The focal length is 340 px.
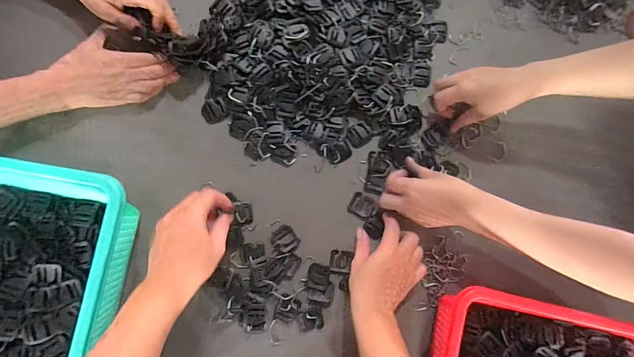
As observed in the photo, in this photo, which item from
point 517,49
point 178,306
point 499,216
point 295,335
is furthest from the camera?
point 517,49

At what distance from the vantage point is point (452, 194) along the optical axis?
41.5 cm

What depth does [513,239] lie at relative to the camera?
40.0 cm

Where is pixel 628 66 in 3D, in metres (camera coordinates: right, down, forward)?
(0.365, -0.131, 0.397)

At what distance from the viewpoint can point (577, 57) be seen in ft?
1.346

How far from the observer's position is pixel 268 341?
18.05 inches

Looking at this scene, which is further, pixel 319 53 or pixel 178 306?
pixel 319 53

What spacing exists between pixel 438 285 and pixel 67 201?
51.7cm

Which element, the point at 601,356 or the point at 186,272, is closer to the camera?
the point at 186,272

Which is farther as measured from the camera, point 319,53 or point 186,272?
point 319,53

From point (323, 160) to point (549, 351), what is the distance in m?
0.396

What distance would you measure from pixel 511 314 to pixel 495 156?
22.3 cm

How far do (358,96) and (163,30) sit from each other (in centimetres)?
29.5

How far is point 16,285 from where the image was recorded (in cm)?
41.7

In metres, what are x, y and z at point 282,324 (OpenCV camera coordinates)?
(-0.047, 0.199, 0.462)

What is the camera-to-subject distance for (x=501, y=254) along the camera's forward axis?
0.487 meters

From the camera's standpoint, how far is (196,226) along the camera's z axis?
0.346m

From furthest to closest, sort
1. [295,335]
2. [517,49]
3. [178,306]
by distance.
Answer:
[517,49], [295,335], [178,306]

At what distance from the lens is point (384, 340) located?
1.234 ft

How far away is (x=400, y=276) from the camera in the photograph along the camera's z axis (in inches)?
16.64

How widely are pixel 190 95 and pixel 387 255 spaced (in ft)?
1.176

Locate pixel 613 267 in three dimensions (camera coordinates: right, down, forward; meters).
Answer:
(0.314, 0.094, 0.358)

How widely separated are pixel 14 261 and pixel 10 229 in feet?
0.137
